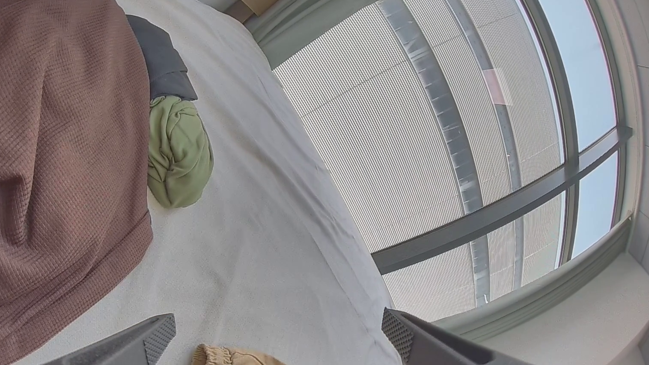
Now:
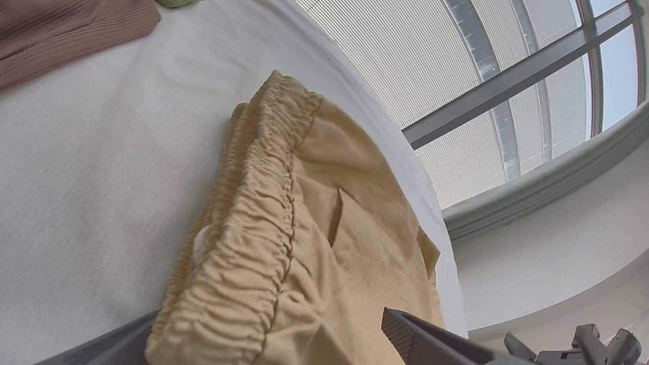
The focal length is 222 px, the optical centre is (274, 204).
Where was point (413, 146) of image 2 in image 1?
[383, 272]
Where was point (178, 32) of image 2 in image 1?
[167, 246]
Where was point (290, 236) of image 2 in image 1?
out of view
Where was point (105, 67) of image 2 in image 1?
[98, 318]
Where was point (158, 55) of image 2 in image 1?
[143, 291]
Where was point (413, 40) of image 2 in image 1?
[402, 175]
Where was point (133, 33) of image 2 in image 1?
[123, 272]
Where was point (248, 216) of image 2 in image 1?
out of view
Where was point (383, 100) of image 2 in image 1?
[364, 224]
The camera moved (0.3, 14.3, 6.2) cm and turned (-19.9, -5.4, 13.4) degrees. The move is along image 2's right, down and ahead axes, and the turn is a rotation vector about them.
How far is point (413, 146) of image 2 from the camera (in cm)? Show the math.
Same point in image 1: (383, 272)
Lens distortion: too large to triangulate
Depth by eye ≈ 122.6 cm
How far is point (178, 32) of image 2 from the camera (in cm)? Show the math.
Same point in image 1: (167, 246)
Lens distortion: too large to triangulate
Depth by eye ≈ 15.6 cm
